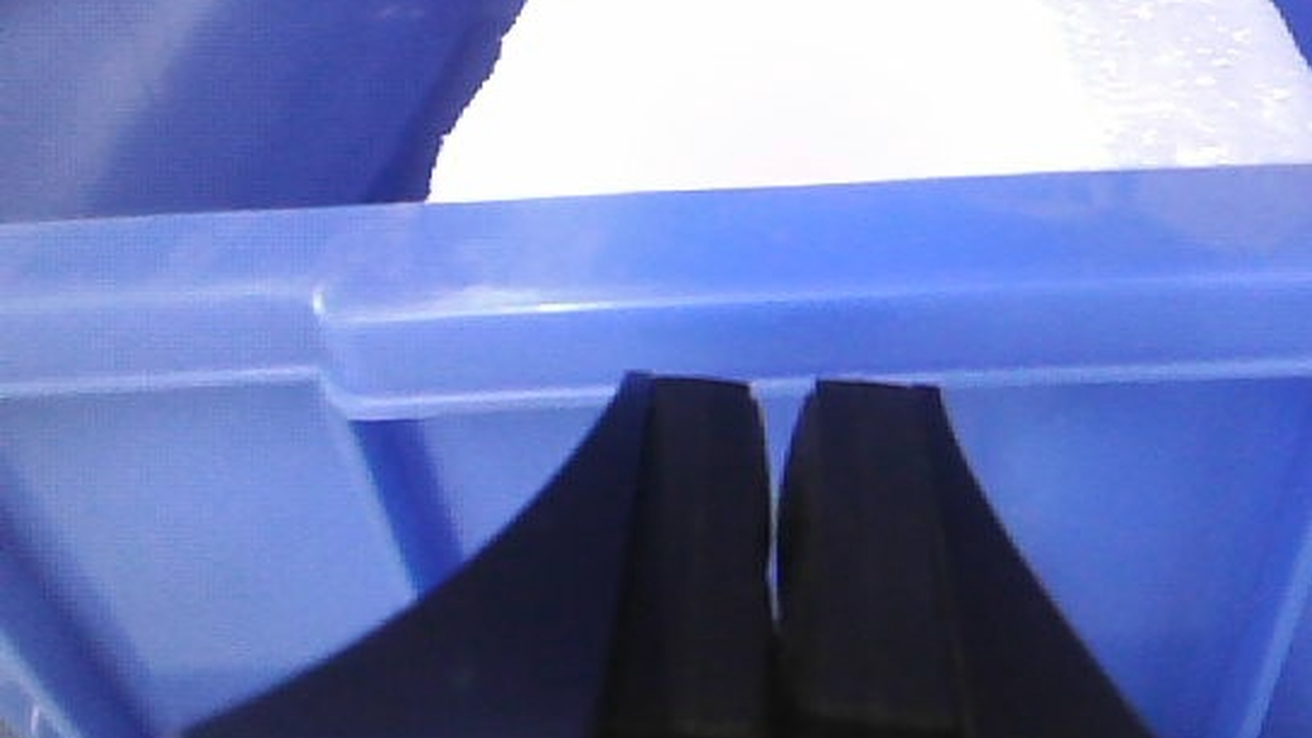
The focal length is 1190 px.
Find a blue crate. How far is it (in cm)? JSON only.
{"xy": [1245, 391], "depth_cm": 16.9}
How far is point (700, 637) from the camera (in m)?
0.079
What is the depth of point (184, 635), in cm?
20.7
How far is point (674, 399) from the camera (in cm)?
10.7
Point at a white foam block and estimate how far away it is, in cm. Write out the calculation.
Pixel: (715, 47)
Edge pixels: (503, 58), (1281, 23)
Apparent span = sqrt((1281 - 503)**2 + (58 - 23)**2) = 779 px
True span ~ 23.8 cm
Depth = focal length * true span / apparent span = 1190 * 23.8 / 779 = 36.4 cm
